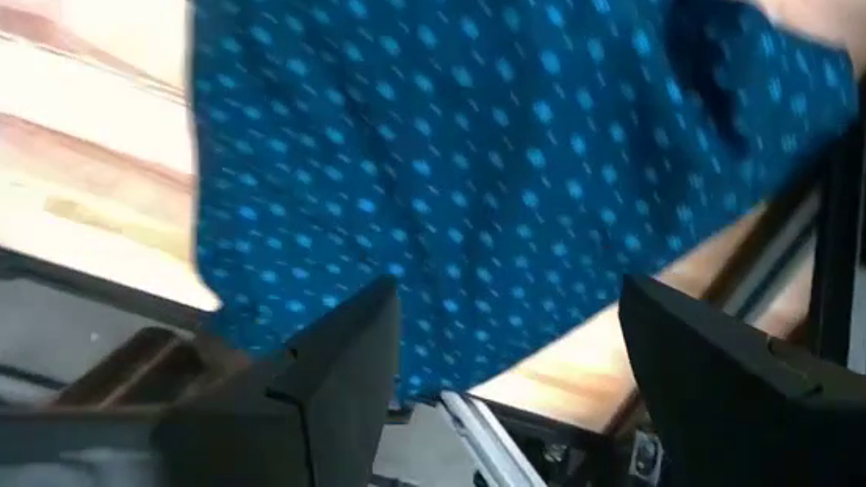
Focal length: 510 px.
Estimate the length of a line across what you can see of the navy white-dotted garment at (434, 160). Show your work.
Real size ≈ 25.3 cm
Edges: (199, 160), (804, 160)
Apparent size = 804 - 199 = 605 px
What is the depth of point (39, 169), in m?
0.272
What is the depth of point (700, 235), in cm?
18.6
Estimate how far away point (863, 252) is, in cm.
17.2
